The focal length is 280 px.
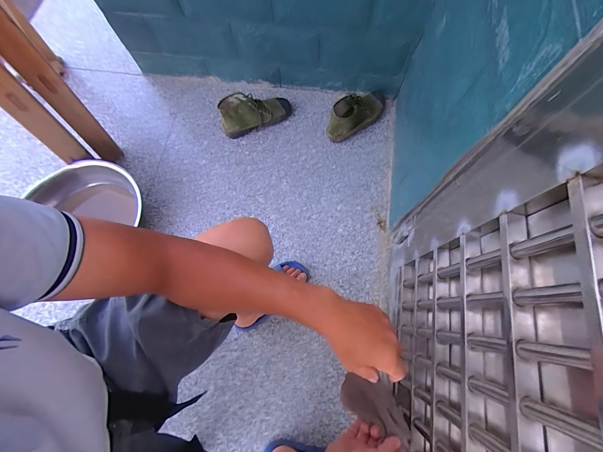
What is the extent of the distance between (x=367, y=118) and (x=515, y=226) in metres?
0.73

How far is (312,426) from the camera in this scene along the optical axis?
2.371 ft

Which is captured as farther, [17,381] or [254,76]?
[254,76]

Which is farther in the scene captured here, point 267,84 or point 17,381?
point 267,84

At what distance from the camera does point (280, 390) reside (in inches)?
29.65

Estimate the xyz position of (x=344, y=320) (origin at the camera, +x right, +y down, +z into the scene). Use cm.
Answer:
(5.3, 11.6, 34.2)

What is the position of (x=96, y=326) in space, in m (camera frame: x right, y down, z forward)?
(-0.287, 0.141, 0.389)

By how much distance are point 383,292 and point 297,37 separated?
828 millimetres

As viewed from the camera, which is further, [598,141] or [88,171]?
[88,171]

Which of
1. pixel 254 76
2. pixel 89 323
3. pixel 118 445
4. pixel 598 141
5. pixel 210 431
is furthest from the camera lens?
pixel 254 76

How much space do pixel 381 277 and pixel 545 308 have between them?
0.55 meters

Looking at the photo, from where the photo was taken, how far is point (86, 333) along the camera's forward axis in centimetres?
38.1

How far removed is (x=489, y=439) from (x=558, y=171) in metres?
0.32

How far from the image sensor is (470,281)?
0.43m

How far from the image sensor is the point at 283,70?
99.3 cm

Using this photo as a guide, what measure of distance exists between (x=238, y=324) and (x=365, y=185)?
58.8 cm

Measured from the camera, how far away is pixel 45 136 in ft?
2.46

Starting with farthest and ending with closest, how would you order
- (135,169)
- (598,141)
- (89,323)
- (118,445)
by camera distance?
(135,169), (89,323), (118,445), (598,141)

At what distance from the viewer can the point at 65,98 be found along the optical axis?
0.73 m

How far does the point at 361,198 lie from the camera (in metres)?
0.92

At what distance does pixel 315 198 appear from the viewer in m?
0.92

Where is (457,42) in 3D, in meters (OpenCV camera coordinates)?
(0.326, -0.385, 0.582)

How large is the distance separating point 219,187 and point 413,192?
60.4 centimetres
